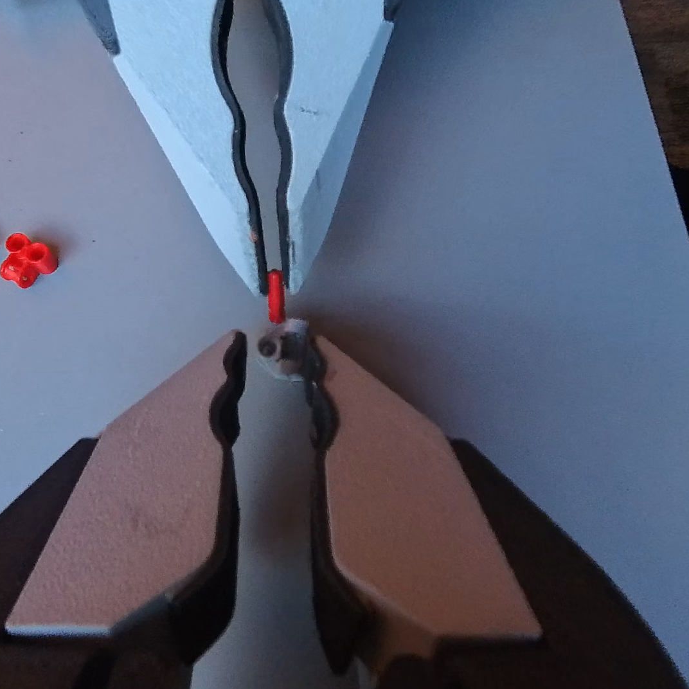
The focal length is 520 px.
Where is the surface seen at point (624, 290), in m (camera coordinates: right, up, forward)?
(0.087, 0.015, 0.181)

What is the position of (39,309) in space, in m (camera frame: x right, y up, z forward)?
(-0.101, 0.011, 0.160)

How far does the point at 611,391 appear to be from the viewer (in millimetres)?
168

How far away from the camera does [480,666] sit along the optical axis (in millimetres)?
60

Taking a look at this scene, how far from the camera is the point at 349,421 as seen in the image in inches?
3.88

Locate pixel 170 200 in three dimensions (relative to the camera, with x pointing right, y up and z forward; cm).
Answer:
(-6.2, 4.9, 17.9)

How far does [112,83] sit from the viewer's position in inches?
7.70

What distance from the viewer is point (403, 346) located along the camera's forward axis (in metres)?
0.17

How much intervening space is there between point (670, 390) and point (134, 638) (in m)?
0.17

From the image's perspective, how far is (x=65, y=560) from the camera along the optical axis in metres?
0.07

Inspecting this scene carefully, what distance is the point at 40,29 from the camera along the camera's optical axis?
202mm

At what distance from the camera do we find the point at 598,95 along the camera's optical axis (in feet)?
0.69

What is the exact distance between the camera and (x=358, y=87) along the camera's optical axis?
0.12 m
